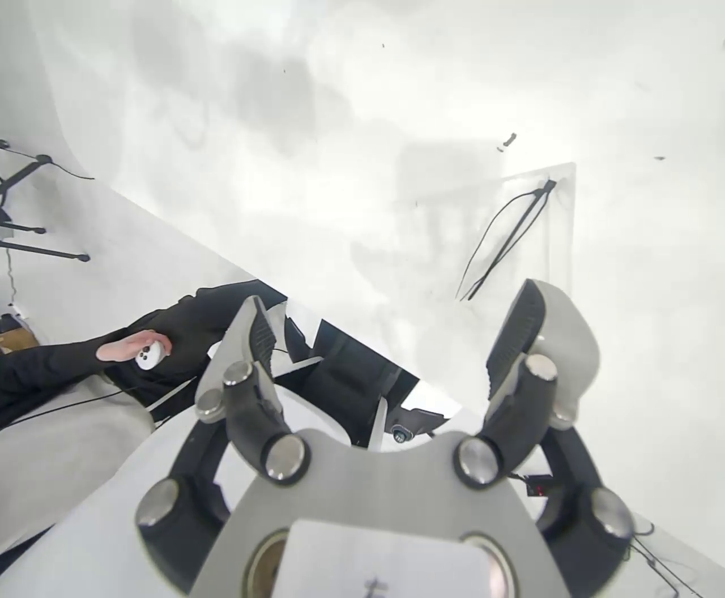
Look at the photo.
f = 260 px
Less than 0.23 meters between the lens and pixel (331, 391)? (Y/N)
N

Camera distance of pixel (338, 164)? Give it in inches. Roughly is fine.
About 8 inches.

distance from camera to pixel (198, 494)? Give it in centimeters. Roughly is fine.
Its depth is about 6 centimeters.

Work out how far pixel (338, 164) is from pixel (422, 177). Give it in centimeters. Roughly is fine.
My estimate is 7 centimeters.

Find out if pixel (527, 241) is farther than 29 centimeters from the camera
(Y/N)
N

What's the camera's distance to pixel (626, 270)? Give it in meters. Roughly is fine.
About 0.16 meters.

